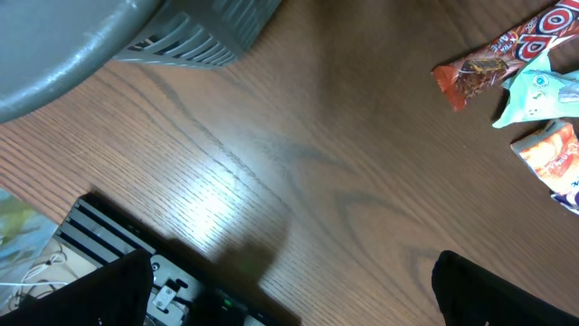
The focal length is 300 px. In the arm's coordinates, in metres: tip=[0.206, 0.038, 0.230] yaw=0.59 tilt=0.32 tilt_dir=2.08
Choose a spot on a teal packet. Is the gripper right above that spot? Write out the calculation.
Teal packet: pixel (544, 99)
Spot straight below the gripper: (285, 163)
Offset right in the picture ≈ 0.252 m
Offset up in the picture ≈ 0.072 m
Picture right, in the arm's axes = (cos(yaw), sin(yaw)) = (cos(0.59), sin(0.59)) = (0.831, 0.556)
Picture up, in the arm's axes = (-sin(yaw), cos(yaw)) = (-0.556, 0.831)
Move = offset right · picture right + offset up · picture up = 0.252 · (0.831, 0.556) + 0.072 · (-0.556, 0.831) = (0.169, 0.200) m
Target = tip + move = (0.206, 0.038) + (0.169, 0.200) = (0.375, 0.238) m
Distance to move = √(0.169² + 0.200²) = 0.262 m
Lined up (within 0.02 m)? 0.262 ≥ 0.02, so no
